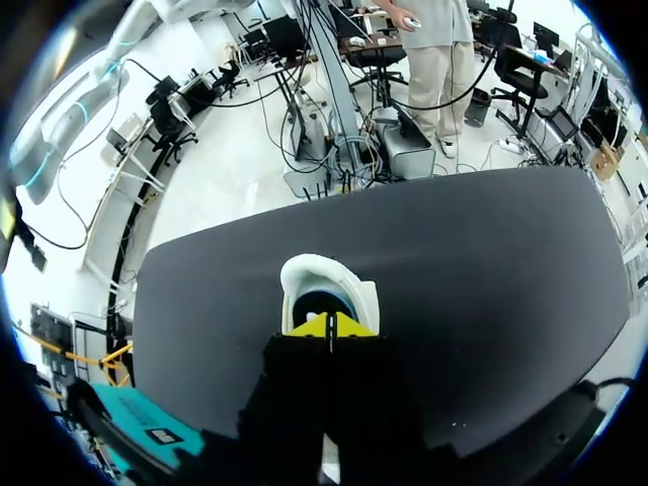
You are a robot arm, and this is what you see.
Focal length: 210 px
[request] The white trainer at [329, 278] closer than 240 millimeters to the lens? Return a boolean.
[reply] true
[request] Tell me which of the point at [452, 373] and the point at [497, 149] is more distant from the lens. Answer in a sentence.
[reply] Of the point at [452, 373] and the point at [497, 149], the one with the larger depth is the point at [497, 149].
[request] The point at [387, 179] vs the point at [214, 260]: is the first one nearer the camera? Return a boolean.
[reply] false
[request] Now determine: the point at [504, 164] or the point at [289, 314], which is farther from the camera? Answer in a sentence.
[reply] Between the point at [504, 164] and the point at [289, 314], the object deeper in the scene is the point at [504, 164].
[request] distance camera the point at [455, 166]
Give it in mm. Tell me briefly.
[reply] The scene depth at the point at [455, 166] is 1165 millimeters.
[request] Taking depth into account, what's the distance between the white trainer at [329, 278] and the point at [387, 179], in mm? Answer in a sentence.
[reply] The vector from the white trainer at [329, 278] to the point at [387, 179] has a length of 994 millimeters.
